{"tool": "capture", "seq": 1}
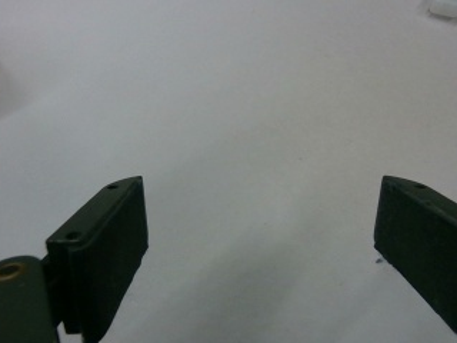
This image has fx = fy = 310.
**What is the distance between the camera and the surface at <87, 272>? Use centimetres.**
6.6 centimeters.

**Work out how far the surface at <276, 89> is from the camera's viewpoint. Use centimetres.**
20.1 centimeters.

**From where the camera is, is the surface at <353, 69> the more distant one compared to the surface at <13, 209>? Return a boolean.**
True

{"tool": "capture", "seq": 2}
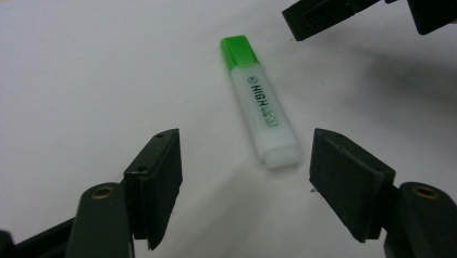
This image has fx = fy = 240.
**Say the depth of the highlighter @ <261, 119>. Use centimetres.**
15.5 centimeters.

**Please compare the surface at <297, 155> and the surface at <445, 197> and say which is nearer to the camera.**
The surface at <445, 197>.

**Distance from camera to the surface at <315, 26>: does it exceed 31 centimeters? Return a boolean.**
False

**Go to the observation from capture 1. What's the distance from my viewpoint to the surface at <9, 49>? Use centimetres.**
23.7 centimeters.

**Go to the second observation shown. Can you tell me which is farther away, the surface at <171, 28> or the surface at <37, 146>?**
The surface at <171, 28>.

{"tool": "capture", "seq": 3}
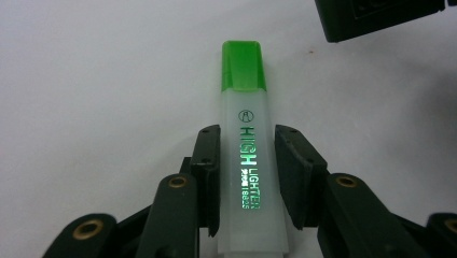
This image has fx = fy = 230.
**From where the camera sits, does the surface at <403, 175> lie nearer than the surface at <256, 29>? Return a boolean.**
True

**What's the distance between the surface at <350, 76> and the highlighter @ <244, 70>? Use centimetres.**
7.7 centimeters.

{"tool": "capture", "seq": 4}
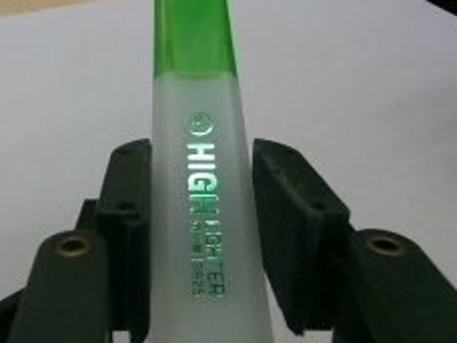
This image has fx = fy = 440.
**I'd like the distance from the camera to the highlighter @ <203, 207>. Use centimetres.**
9.2 centimeters.

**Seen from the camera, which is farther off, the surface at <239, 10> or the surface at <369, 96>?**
The surface at <239, 10>.

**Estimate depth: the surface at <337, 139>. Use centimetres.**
30.8 centimeters.

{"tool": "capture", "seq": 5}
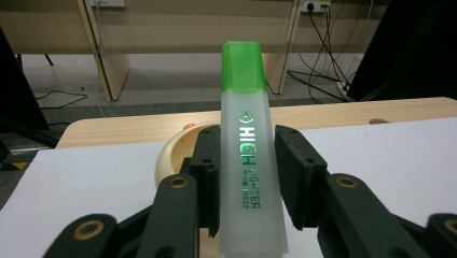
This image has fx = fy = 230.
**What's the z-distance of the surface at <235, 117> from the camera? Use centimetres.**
11.2 centimeters.

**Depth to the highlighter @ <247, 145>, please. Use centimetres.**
9.9 centimeters.

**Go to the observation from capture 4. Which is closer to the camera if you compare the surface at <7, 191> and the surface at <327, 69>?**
The surface at <7, 191>.

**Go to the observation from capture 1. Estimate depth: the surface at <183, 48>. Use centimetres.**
23.1 centimeters.

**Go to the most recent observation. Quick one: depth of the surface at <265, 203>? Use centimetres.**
8.4 centimeters.

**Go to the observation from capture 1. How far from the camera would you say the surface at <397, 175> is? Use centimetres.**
16.1 centimeters.

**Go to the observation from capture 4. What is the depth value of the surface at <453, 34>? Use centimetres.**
47.7 centimeters.

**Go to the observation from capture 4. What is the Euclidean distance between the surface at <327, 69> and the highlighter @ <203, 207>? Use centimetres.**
31.1 centimeters.

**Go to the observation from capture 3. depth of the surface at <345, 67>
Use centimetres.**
15.8 centimeters.

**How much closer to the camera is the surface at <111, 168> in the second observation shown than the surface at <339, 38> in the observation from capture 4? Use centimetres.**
27.2 centimeters.

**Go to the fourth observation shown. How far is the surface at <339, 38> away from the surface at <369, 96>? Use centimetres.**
9.0 centimeters.

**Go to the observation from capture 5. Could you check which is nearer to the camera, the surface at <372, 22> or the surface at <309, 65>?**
The surface at <372, 22>.

